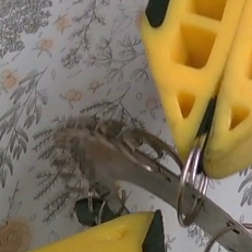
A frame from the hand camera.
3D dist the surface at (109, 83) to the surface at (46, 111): 5.6 cm.
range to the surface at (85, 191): 32.3 cm.
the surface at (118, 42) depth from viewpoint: 38.9 cm.
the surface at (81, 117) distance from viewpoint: 35.7 cm.
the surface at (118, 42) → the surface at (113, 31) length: 1.7 cm.
